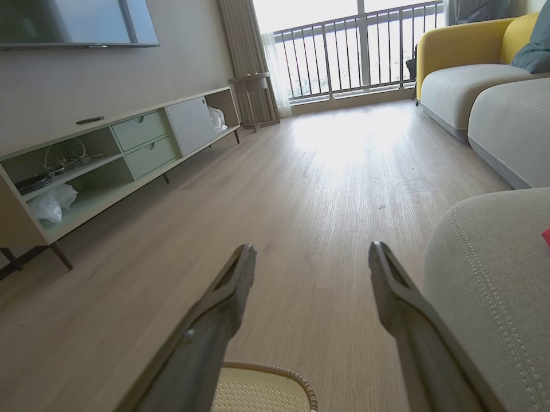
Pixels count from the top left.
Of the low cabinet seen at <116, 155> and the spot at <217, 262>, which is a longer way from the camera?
low cabinet seen at <116, 155>
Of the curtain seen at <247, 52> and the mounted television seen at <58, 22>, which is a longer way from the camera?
curtain
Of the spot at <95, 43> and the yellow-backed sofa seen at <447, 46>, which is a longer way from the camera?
yellow-backed sofa seen at <447, 46>
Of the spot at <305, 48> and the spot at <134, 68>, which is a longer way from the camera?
spot at <305, 48>
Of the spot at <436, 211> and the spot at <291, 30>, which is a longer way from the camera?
spot at <291, 30>
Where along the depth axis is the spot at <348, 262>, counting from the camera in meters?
0.87
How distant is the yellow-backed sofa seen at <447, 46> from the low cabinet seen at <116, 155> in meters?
2.41
